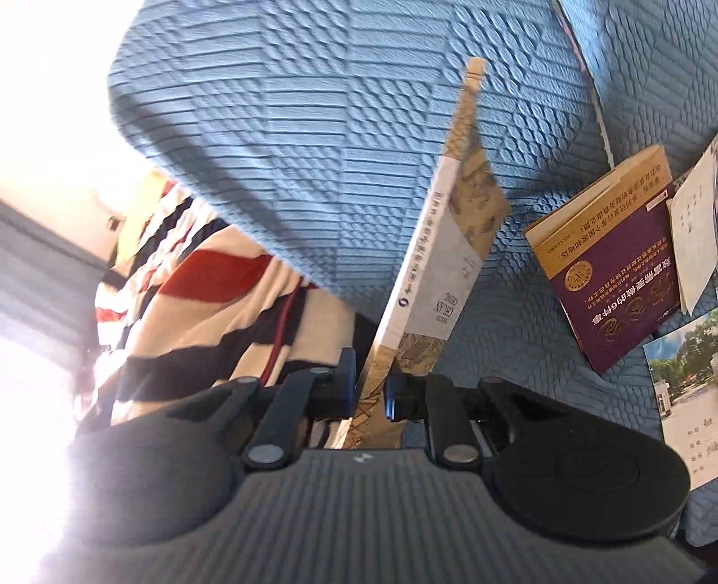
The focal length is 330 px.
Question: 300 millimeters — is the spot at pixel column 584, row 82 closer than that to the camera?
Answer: Yes

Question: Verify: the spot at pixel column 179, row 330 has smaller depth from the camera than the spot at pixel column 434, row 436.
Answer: No

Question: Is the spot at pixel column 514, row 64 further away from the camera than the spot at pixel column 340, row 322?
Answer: No

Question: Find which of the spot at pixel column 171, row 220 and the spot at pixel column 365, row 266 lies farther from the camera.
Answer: The spot at pixel column 171, row 220

